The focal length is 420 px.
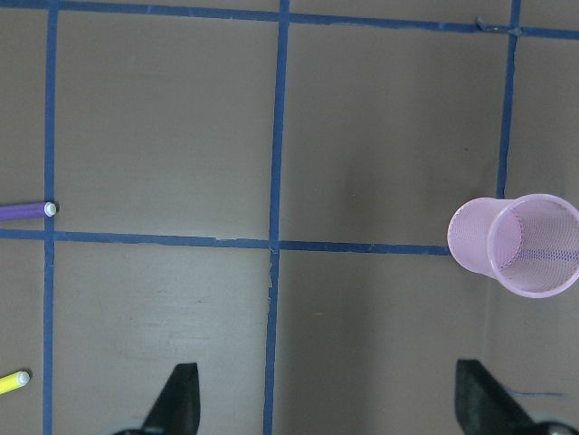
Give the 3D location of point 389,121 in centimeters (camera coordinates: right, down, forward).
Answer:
(10.5, -10.4, 45.1)

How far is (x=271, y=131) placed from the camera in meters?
0.449

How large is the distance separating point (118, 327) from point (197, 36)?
0.323 m

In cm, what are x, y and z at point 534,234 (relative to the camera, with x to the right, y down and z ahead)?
(24.9, 1.5, 43.1)

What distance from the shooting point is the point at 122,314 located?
1.496 feet

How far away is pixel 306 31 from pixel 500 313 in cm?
37.2

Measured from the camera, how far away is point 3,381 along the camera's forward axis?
17.63 inches

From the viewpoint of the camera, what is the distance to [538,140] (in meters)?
0.455

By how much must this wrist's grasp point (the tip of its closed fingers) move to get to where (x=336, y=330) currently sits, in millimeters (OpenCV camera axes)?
(36, 65, 302)

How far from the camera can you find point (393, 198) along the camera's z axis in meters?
0.455

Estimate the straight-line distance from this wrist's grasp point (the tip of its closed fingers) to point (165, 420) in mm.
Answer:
68

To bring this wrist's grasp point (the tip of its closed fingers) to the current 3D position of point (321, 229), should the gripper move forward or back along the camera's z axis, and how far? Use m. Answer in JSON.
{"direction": "forward", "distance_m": 0.295}

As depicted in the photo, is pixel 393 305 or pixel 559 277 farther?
pixel 393 305

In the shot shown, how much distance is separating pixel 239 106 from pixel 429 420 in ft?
1.329

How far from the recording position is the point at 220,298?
1.500 feet

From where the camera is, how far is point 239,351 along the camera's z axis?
461 mm

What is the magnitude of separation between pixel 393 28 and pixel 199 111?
0.224 metres

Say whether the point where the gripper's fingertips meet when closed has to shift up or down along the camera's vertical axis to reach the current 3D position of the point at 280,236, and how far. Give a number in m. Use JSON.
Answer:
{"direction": "up", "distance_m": 0.038}

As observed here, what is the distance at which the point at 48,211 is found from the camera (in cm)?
43.8

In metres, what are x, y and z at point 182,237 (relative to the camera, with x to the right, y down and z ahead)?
(-0.118, 0.020, 0.452)

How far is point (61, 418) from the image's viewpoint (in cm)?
46.1

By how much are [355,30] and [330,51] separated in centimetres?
3.4

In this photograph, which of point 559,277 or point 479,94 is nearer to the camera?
point 559,277

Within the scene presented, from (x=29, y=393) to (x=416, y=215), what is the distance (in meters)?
0.467
